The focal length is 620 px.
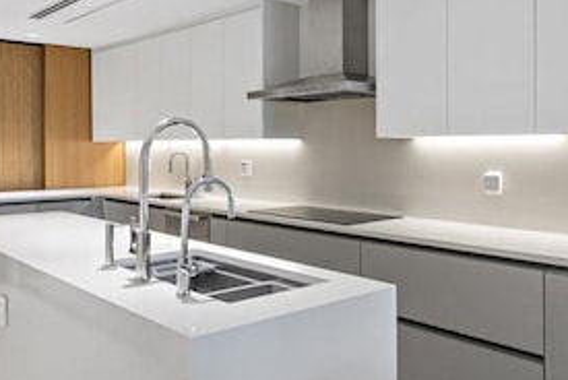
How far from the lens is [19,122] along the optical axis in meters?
5.85

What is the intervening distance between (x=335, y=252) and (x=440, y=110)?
36.7 inches

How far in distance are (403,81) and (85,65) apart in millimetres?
4006

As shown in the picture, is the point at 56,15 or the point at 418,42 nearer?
the point at 418,42

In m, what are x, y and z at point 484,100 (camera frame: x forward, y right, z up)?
(2.97, 0.97, 0.44)

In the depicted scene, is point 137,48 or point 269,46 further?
point 137,48

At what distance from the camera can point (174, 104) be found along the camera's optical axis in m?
5.07

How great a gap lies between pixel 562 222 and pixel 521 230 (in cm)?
22

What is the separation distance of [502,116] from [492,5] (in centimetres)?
54

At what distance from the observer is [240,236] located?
399cm

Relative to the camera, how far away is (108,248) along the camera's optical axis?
218 centimetres

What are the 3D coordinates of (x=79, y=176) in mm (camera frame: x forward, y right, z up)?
(6240, -2086, 148)

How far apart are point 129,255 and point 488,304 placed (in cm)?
152

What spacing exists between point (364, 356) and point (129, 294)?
0.70 metres

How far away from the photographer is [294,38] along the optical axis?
435cm

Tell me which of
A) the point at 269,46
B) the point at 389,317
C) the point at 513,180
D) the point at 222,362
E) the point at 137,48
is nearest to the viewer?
the point at 222,362

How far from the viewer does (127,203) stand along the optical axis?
17.8 ft

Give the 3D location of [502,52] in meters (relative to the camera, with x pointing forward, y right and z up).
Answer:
(2.89, 1.03, 0.65)

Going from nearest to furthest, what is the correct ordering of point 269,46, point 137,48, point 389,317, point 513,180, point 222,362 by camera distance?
point 222,362
point 389,317
point 513,180
point 269,46
point 137,48

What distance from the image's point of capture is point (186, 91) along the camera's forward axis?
4.93 meters

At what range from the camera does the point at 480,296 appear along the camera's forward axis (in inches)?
107

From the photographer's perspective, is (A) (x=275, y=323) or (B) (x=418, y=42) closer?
(A) (x=275, y=323)

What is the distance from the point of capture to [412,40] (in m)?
3.25
